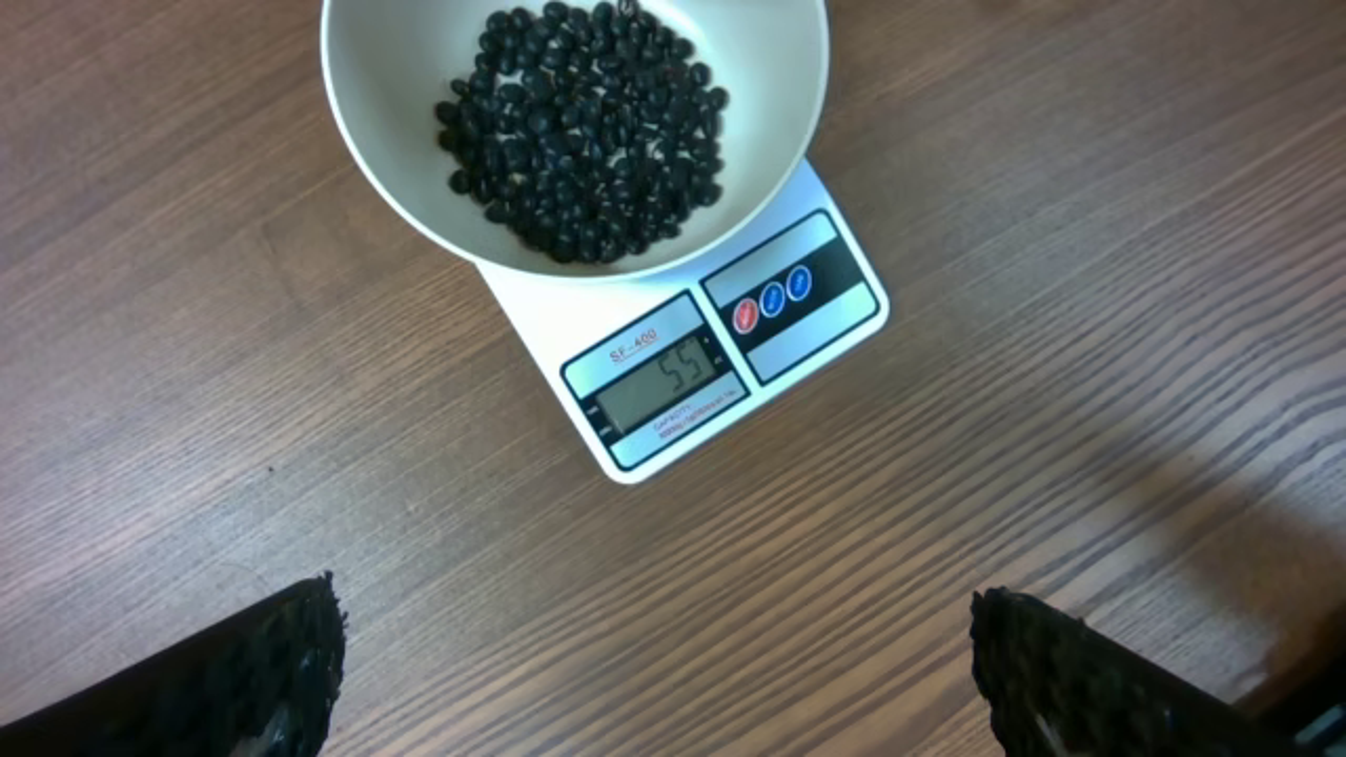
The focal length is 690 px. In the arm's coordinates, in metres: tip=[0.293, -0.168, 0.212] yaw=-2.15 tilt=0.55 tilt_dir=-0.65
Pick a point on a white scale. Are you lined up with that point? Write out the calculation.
White scale: pixel (669, 350)
Going straight down, the gripper lands at: (650, 496)
Error right in the picture ≈ 0.007 m
Error up in the picture ≈ 0.066 m
Picture right, in the arm's axes = (cos(yaw), sin(yaw)) = (cos(-2.15), sin(-2.15)) = (-0.547, -0.837)
Picture up, in the arm's axes = (-sin(yaw), cos(yaw)) = (0.837, -0.547)
Move = error right · picture right + error up · picture up = 0.007 · (-0.547, -0.837) + 0.066 · (0.837, -0.547) = (0.051, -0.042) m
Target = tip + move = (0.293, -0.168) + (0.051, -0.042) = (0.344, -0.210) m
Length of the move = √(0.051² + (-0.042)²) = 0.066 m
Lined up (within 0.02 m)? 0.066 ≥ 0.02, so no
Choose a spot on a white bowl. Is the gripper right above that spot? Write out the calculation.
White bowl: pixel (400, 43)
Going straight down, the gripper lands at: (650, 496)
Error right in the picture ≈ -0.097 m
Error up in the picture ≈ 0.174 m
Picture right, in the arm's axes = (cos(yaw), sin(yaw)) = (cos(-2.15), sin(-2.15)) = (-0.547, -0.837)
Picture up, in the arm's axes = (-sin(yaw), cos(yaw)) = (0.837, -0.547)
Move = error right · picture right + error up · picture up = -0.097 · (-0.547, -0.837) + 0.174 · (0.837, -0.547) = (0.199, -0.014) m
Target = tip + move = (0.293, -0.168) + (0.199, -0.014) = (0.492, -0.182) m
Length of the move = √(0.199² + (-0.014)²) = 0.199 m
Lined up (within 0.02 m)? 0.199 ≥ 0.02, so no
